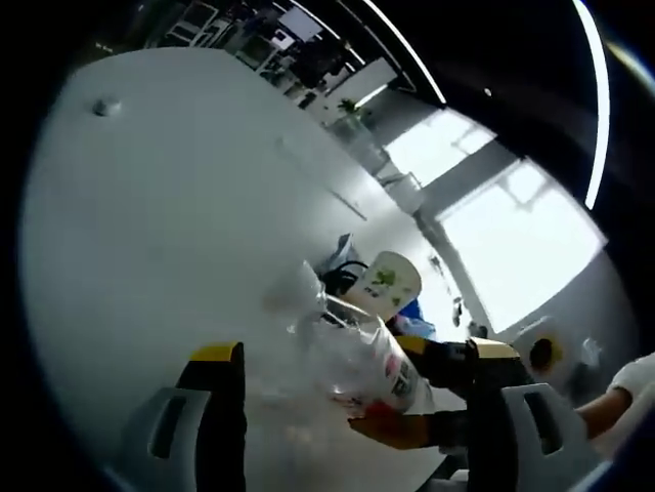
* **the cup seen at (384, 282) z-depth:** 0.232 metres
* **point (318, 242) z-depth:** 0.308 metres
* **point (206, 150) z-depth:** 0.204 metres
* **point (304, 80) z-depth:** 1.885 metres
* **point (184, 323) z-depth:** 0.108 metres
